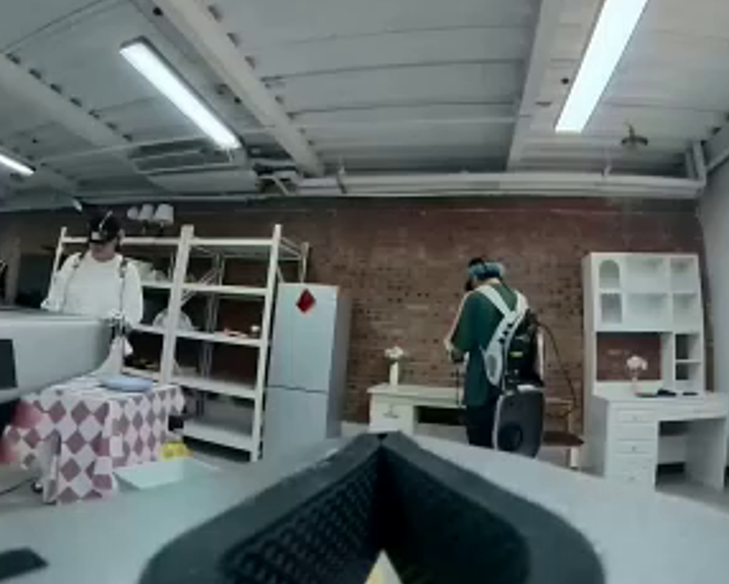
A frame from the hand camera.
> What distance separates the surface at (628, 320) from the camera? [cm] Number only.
292.1
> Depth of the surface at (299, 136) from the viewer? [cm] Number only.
333.9
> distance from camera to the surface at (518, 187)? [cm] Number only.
319.2
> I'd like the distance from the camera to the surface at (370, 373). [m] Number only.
3.663
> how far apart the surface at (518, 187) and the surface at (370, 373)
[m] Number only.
2.210
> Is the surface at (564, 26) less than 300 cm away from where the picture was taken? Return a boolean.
true
